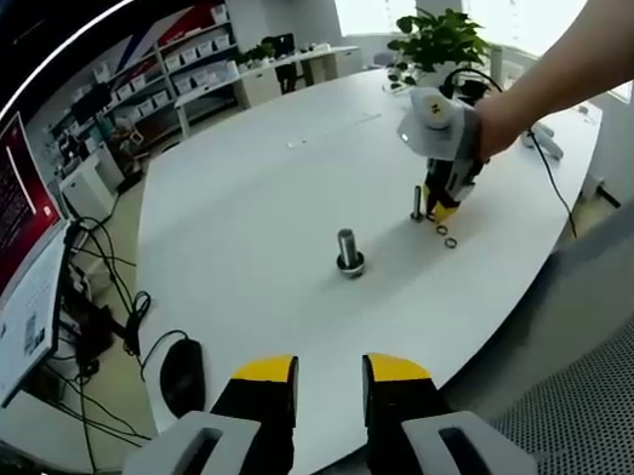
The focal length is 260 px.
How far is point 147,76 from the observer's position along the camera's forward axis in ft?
11.206

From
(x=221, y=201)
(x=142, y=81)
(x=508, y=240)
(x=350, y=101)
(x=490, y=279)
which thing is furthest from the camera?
(x=142, y=81)

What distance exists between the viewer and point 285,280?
0.348 metres

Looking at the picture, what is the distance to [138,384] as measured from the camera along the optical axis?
3.365 feet

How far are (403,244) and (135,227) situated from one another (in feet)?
8.687

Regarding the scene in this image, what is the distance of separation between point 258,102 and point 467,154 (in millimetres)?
2929

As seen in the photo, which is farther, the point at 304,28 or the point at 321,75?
the point at 304,28

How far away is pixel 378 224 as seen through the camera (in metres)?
0.382

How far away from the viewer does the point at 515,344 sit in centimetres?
21.6

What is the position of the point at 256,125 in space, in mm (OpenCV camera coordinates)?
(-220, -403, 845)

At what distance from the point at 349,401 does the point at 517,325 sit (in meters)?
0.221

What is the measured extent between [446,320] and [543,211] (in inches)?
11.74

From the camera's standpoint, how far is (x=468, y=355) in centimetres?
22.1

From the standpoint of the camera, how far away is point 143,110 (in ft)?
12.286

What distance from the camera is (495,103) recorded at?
20.1 centimetres

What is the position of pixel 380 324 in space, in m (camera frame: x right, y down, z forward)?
(0.072, 0.099, 0.276)

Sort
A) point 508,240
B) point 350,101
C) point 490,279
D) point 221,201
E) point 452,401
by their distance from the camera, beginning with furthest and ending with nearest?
point 350,101 > point 221,201 > point 508,240 > point 490,279 > point 452,401

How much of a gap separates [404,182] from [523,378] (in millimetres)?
371

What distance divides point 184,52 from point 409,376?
554.0cm

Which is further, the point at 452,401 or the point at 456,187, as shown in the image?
the point at 456,187

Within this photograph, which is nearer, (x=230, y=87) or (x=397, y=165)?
(x=397, y=165)

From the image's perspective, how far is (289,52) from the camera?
3.004m

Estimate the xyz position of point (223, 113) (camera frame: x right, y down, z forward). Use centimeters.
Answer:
(-172.8, -228.2, 410.7)
